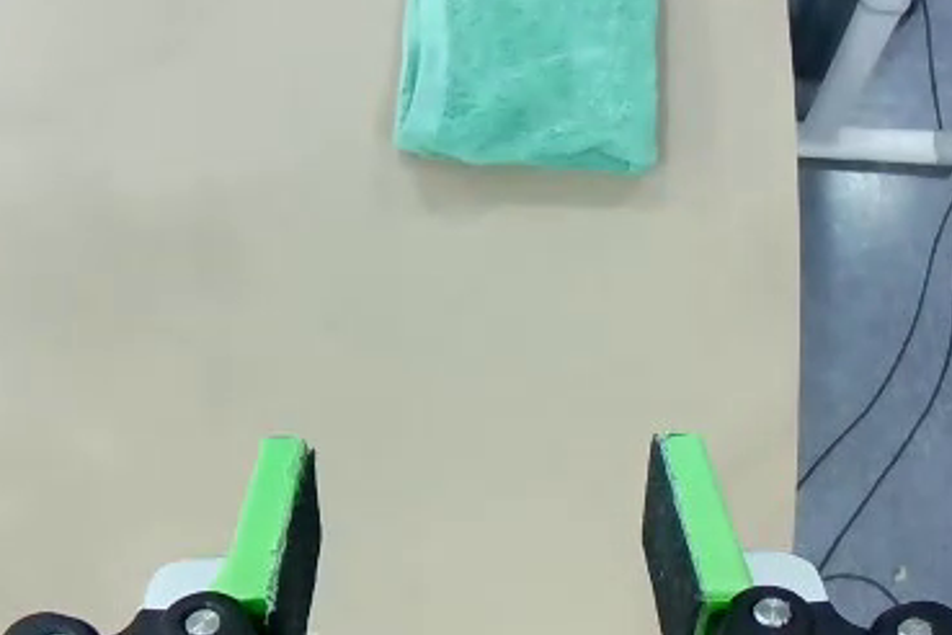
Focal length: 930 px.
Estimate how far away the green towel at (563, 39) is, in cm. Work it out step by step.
Actual size: about 16.8 cm
Endpoints: (402, 37), (655, 41)
Apparent size = sqrt((655 - 402)^2 + (41 - 37)^2) = 253 px
Depth = focal length * actual size / apparent size = 930 * 16.8 / 253 = 61.8 cm
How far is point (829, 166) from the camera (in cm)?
145.8
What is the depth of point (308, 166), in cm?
61.3
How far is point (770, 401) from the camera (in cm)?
52.5
